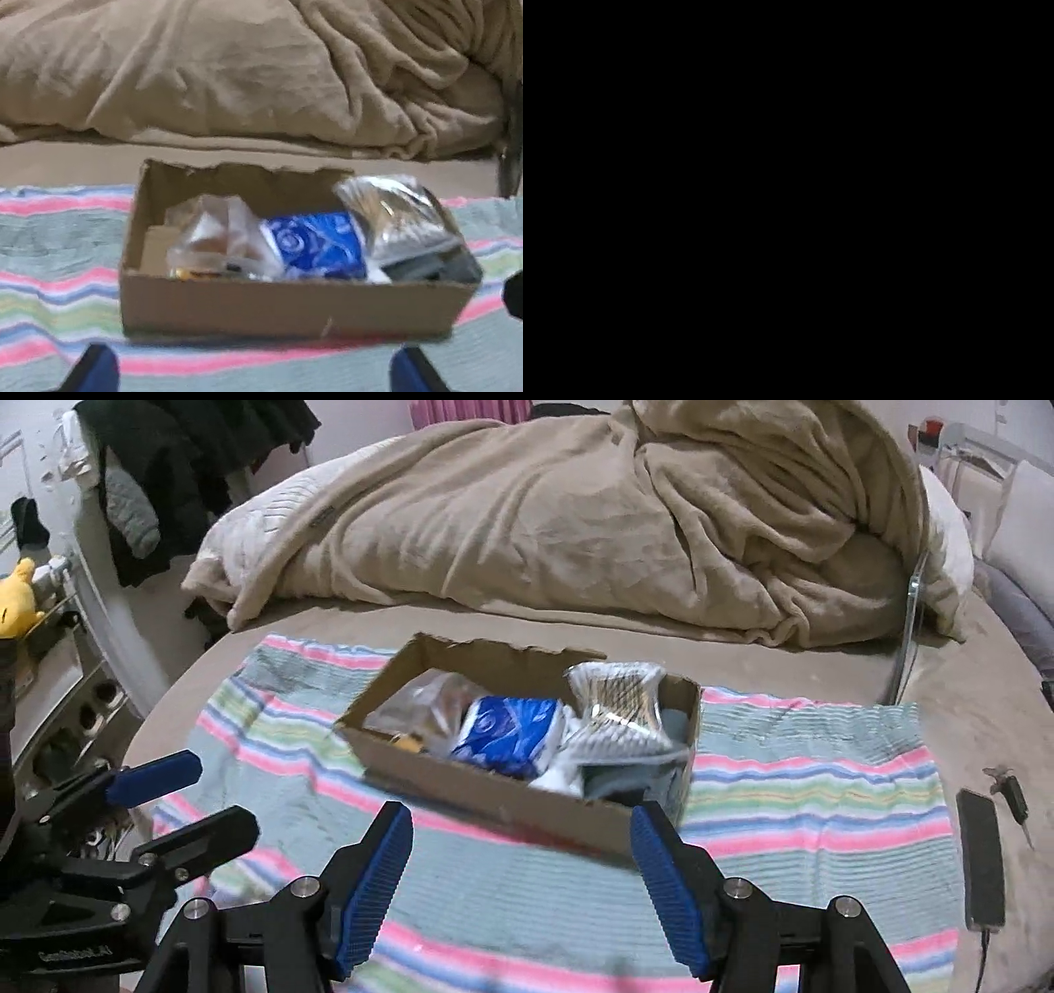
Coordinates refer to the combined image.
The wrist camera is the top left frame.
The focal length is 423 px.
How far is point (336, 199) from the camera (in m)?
0.361
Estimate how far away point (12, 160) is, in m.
0.450
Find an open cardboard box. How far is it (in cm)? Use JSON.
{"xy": [289, 308], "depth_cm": 27.2}
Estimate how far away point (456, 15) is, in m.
0.493
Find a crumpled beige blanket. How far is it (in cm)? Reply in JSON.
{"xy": [186, 33], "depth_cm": 46.5}
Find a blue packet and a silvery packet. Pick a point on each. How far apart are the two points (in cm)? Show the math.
Blue packet: at (316, 246), depth ~ 28.8 cm
Silvery packet: at (398, 219), depth ~ 30.3 cm
Gap in the image plane ~ 6.9 cm
Depth gap = 30.3 - 28.8 = 1.5 cm
Distance = sqrt(gap in the image plane**2 + depth gap**2) = sqrt(6.9**2 + 1.5**2) = 7.1 cm
